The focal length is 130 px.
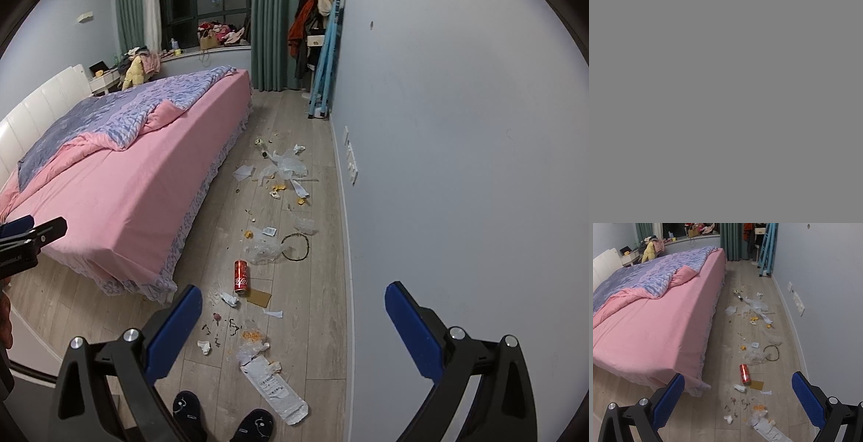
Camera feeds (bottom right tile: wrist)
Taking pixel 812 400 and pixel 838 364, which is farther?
pixel 838 364

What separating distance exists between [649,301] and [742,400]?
0.972 metres

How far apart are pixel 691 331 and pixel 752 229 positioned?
2119mm

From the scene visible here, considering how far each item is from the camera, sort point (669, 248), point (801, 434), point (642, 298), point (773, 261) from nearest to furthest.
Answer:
point (801, 434), point (642, 298), point (773, 261), point (669, 248)

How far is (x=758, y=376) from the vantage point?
0.873m

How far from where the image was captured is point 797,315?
1.039 meters

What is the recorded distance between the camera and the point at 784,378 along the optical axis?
2.747ft

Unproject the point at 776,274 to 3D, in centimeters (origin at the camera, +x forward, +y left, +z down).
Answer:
(159.0, -65.1, -79.5)

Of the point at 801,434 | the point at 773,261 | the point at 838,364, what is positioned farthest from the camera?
the point at 773,261

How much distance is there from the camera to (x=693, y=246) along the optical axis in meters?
2.320

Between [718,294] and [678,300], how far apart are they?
0.706 meters

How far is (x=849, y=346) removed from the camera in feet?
1.319

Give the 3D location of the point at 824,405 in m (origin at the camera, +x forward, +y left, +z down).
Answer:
(0.061, -0.064, 0.049)

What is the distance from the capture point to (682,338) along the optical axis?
0.622 metres

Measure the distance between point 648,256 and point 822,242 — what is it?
2.671 m

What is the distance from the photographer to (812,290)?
0.748 m

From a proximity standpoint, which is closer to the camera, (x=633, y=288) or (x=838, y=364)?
(x=838, y=364)

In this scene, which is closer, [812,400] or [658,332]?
[812,400]

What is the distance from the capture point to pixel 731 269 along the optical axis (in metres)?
2.077

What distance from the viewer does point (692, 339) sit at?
73.0cm

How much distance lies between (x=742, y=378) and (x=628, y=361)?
2.354ft

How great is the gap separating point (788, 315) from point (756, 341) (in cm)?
47.2

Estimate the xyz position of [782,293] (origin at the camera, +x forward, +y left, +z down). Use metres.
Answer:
(1.403, -0.634, -0.467)
